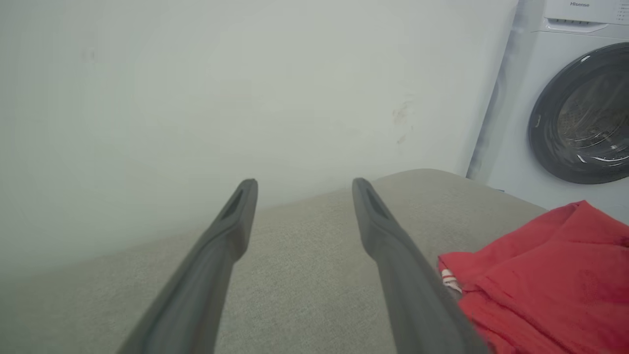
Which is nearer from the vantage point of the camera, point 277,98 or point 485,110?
point 277,98

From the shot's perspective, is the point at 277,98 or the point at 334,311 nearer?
the point at 334,311

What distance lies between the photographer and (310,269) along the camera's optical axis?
0.950 feet

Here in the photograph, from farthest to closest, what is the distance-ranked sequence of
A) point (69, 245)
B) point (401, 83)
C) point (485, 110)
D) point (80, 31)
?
point (485, 110), point (401, 83), point (69, 245), point (80, 31)

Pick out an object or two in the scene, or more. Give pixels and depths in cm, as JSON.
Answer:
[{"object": "pale wall", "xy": [196, 98], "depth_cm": 46.1}, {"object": "washing machine", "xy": [579, 113], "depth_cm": 77.6}]

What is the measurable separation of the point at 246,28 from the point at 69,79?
305mm

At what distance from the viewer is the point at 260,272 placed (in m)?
0.283

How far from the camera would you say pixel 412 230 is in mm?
360

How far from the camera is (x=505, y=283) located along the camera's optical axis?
9.20 inches

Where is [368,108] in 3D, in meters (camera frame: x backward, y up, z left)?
(-0.681, 0.167, -0.155)

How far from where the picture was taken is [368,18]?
58.9 cm

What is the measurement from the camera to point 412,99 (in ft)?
2.467

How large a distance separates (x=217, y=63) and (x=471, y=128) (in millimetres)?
949

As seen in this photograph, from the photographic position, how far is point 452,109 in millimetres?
863

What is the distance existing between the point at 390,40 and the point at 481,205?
46.7cm

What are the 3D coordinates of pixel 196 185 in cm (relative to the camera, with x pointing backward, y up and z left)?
(-51.6, -3.7, 24.9)

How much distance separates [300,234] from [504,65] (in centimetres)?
98.1

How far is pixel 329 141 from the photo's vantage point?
653 millimetres
